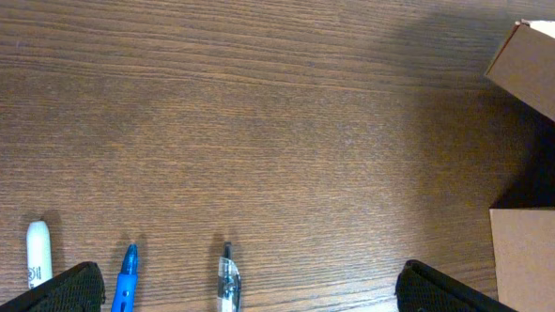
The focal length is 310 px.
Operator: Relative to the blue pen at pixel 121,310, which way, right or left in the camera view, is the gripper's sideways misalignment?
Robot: right
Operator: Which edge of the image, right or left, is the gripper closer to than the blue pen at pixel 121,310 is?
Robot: right
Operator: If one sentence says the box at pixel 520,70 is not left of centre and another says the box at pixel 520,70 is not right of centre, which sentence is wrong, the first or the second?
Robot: the second
